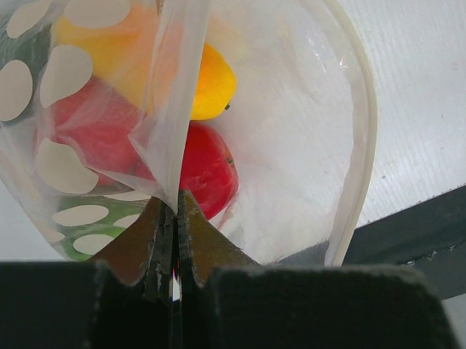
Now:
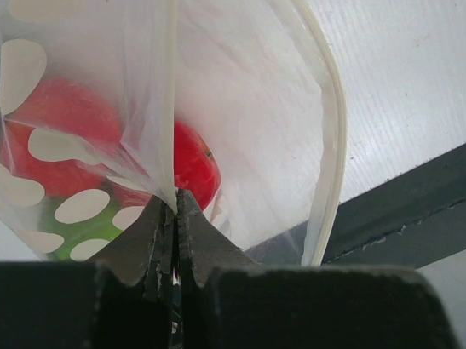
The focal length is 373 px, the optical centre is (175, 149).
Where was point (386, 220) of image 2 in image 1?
[416, 244]
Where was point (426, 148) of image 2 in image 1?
[461, 172]
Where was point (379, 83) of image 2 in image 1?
[415, 104]
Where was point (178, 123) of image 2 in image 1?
[215, 129]
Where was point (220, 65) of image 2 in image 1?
[259, 76]
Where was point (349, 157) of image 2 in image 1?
[381, 176]
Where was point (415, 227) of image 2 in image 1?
[446, 254]
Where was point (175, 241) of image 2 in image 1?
on the gripper
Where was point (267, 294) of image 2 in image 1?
on the gripper
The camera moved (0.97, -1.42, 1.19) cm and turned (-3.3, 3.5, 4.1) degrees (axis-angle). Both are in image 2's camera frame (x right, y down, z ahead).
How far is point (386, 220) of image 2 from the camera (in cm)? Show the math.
Same point in image 1: (416, 244)
Lens distortion: too large to triangulate
Depth by eye ≈ 34.5 cm
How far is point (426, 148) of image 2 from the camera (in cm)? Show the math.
Same point in image 1: (461, 172)
Lens distortion: too large to triangulate
Depth by eye ≈ 30.8 cm
